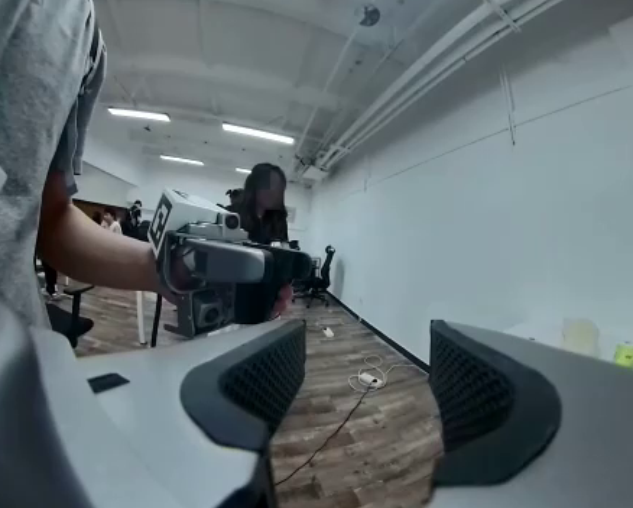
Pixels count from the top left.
[request] Depth to the point at <470, 308>, please. In feet, please. Round it.
[reply] 5 ft.
[request] Guess how far the point at <353, 10> is from the lens. In feet, please. Round it.
[reply] 5 ft.
[request] Depth reading at the point at <338, 313>? In feet, please. Round it.
[reply] 12 ft.
[request] Is the point at <324, 326> or is the point at <466, 377> the farther one from the camera?
[reply] The point at <324, 326>.
[request] Camera-to-point at <373, 190> range? In feet, please. Round it.
[reply] 10 ft.
[request] How long would a straight line from the point at <466, 377> to the point at <353, 10> be? In feet, please. Round it.
[reply] 10 ft.
